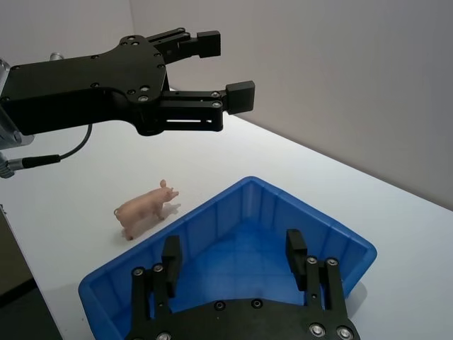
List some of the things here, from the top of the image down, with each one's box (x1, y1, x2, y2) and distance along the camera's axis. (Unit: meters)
blue plastic bin: [79, 177, 377, 340]; 0.368 m
pink toy pig: [114, 180, 179, 240]; 0.365 m

